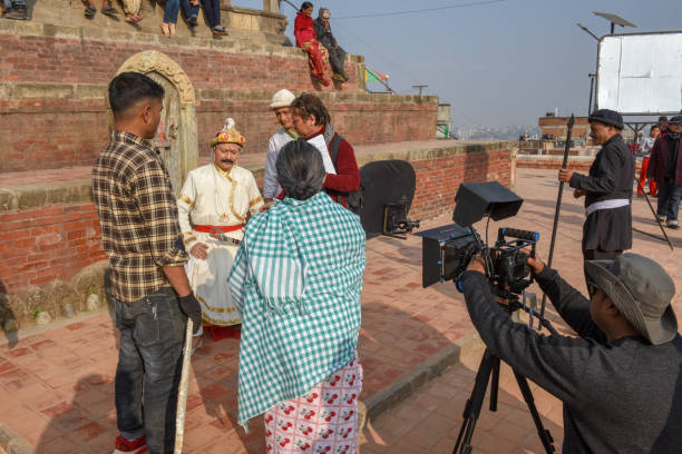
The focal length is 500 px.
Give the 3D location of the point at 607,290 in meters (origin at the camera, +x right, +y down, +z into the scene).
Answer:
(0.85, 0.20, 1.60)

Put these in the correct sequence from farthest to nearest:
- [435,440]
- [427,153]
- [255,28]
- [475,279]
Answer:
[255,28] > [427,153] > [435,440] > [475,279]

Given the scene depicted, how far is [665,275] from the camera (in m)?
1.58

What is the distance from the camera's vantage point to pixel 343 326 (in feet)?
7.18

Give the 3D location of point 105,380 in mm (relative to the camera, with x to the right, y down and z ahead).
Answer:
(-1680, 1092, 3600)

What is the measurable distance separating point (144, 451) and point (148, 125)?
1.75 m

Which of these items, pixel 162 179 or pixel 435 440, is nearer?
pixel 162 179

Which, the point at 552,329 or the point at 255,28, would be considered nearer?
the point at 552,329

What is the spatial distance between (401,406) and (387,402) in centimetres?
15

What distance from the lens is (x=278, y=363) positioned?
213 centimetres

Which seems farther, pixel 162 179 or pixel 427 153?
pixel 427 153

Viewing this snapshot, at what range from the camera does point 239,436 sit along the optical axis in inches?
118

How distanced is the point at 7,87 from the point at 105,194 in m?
5.30

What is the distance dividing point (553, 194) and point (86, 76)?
36.6 ft

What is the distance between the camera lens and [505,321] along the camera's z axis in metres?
1.74

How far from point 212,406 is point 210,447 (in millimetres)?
412

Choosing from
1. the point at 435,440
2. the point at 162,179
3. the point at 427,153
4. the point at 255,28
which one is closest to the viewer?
the point at 162,179

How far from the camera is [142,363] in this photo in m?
2.61

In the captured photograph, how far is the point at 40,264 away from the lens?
14.9ft

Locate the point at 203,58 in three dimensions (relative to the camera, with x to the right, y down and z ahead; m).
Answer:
(-2.75, -3.37, 10.09)

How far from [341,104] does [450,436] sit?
890 cm

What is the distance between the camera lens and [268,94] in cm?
934

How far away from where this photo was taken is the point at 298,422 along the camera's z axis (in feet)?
7.27
